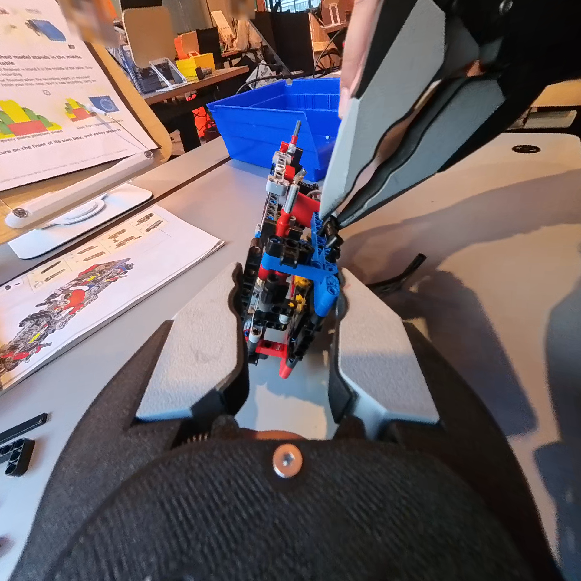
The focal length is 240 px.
**Can you see whether the grey worktop at column 195, row 195 or the partly built lego model at column 284, row 276 is farther from the camera?**
the grey worktop

**How far is the spot at column 381, row 518 from me, looking through this camera?**
4.3 cm

**is the spot at column 309, row 407 more distant from the lens than the spot at column 498, row 197**
no

**Would the spot at column 292, row 412 be more than 30 cm from the camera in this shot?**
no

**How far does the spot at column 500, row 395 lie from the point of view of this shot?**
15.8 cm

**Is the blue bin at column 270, row 126 further away from the camera than the spot at column 486, row 280?**
yes

